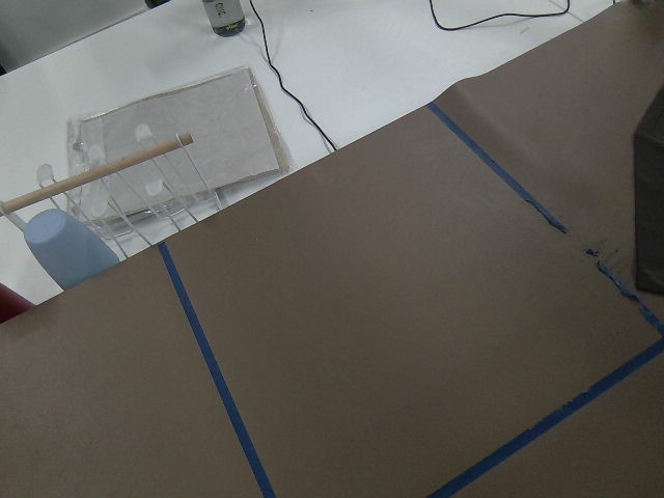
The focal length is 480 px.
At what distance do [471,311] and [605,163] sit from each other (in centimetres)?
25.9

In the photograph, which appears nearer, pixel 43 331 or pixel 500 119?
pixel 43 331

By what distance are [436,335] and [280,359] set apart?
16.3 cm

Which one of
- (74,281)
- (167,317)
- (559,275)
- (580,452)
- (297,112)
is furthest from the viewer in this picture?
(297,112)

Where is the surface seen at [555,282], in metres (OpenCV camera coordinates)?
(0.235, 0.032, 0.509)

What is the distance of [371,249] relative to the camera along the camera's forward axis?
559 mm

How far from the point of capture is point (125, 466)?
0.472 metres

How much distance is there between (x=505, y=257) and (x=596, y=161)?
17.9 centimetres

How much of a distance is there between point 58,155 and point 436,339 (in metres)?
0.745

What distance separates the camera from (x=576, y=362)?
46.4 centimetres

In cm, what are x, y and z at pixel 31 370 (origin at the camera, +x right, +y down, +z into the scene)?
(-33.7, 13.3, 53.8)

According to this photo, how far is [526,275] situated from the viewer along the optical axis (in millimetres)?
517

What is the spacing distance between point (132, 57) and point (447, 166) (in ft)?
2.385

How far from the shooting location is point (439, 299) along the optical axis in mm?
517

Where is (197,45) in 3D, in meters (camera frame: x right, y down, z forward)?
(-0.272, -0.417, 0.973)

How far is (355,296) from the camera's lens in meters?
0.531

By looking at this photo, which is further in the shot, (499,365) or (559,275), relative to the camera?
(559,275)

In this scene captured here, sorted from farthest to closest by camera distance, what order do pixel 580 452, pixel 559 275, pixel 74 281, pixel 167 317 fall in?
pixel 74 281, pixel 167 317, pixel 559 275, pixel 580 452

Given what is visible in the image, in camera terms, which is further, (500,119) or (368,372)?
(500,119)

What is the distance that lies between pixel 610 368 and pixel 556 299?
8.2 centimetres

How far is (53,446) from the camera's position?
0.491m

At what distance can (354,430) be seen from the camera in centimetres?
46.0

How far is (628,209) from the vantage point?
54.3cm
